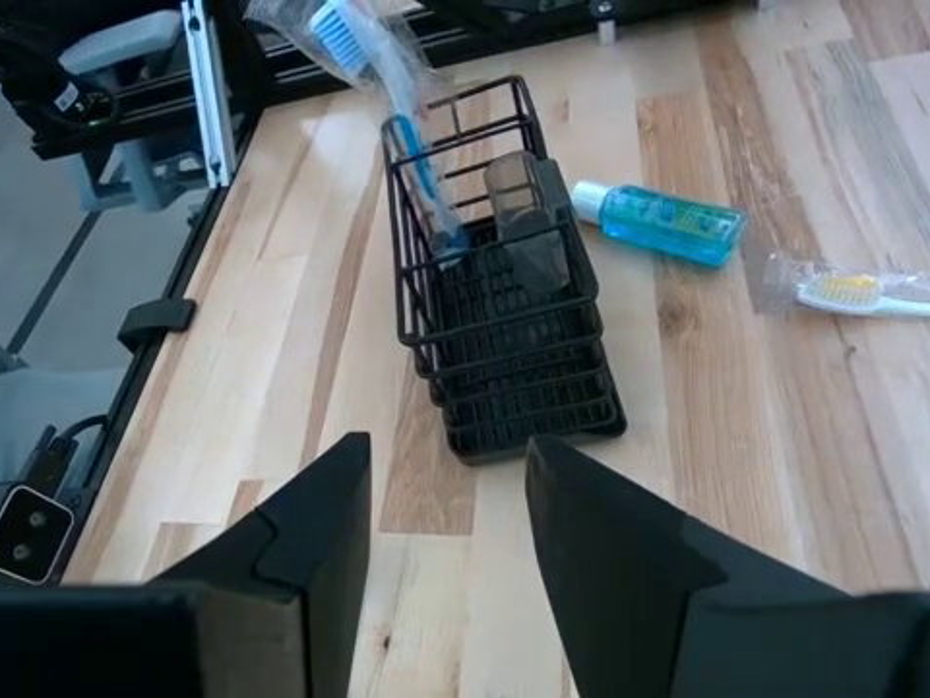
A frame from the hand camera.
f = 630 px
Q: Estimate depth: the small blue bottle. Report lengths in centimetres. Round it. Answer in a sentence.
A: The depth is 32 centimetres.
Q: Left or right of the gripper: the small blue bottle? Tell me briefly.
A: My answer: right.
